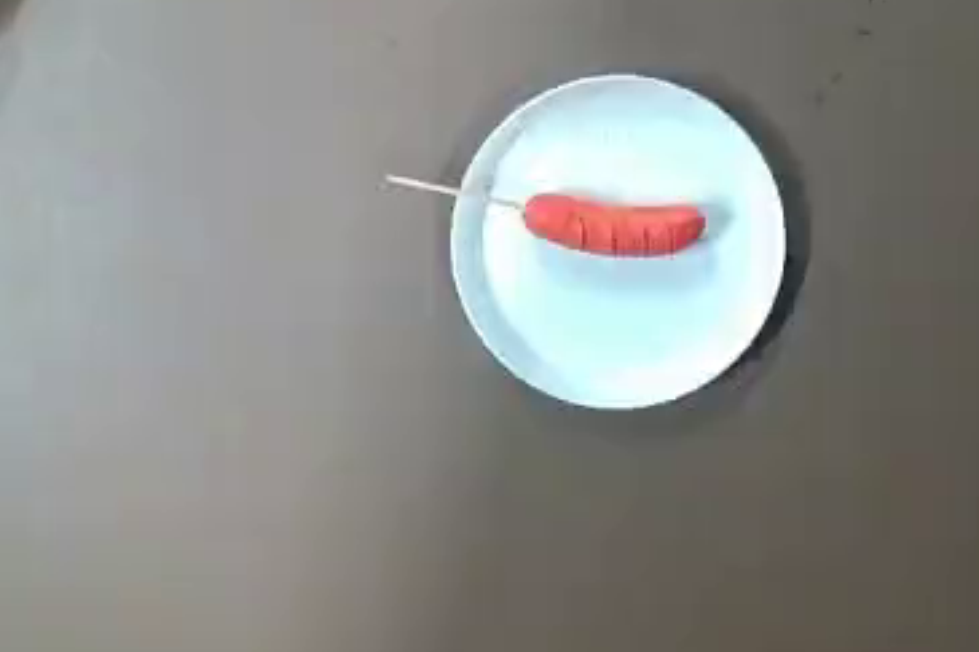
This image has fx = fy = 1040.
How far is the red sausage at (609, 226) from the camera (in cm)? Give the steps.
Real size: about 9.7 cm
Edge pixels: (523, 219), (702, 235)
Size in pixels = sqrt((702 - 523)^2 + (235 - 219)^2) = 180 px
Depth = focal length * real size / size in pixels = 1040 * 9.7 / 180 = 56.0 cm
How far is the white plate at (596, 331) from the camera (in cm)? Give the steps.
Real size: about 18.4 cm
Edge pixels: (618, 76), (618, 406)
Size in pixels = 406 - 76 = 330 px
Depth = focal length * real size / size in pixels = 1040 * 18.4 / 330 = 58.0 cm
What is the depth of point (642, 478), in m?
0.613
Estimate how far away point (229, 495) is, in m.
0.627
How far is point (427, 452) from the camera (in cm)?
61.6
